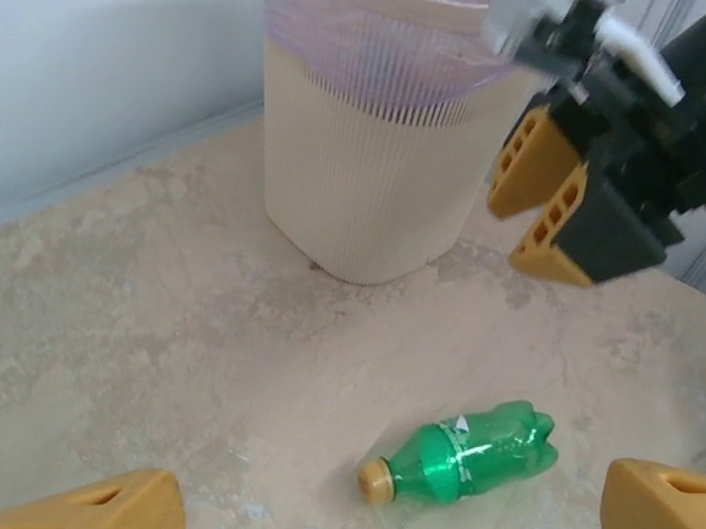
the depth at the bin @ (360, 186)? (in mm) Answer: 511 mm
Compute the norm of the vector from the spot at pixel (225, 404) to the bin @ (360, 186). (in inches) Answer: 8.8 in
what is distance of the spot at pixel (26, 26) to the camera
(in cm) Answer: 61.7 cm
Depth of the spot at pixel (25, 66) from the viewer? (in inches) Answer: 25.0 in
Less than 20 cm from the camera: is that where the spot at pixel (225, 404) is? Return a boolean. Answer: false
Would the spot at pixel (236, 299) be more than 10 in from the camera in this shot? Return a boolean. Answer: true
